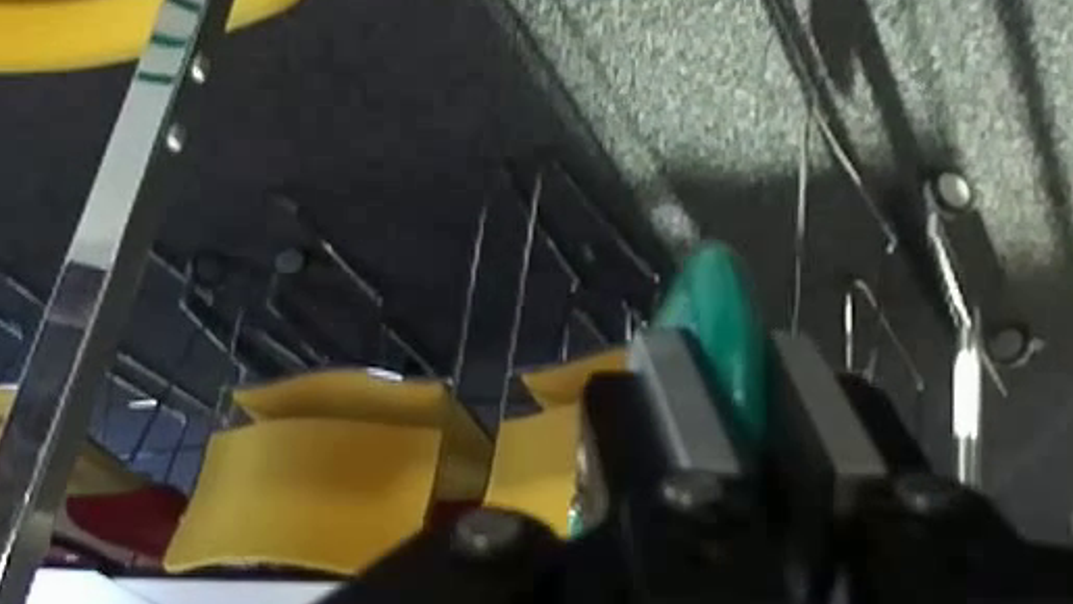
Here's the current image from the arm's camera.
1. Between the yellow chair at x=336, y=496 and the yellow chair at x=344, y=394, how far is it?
20.2 centimetres
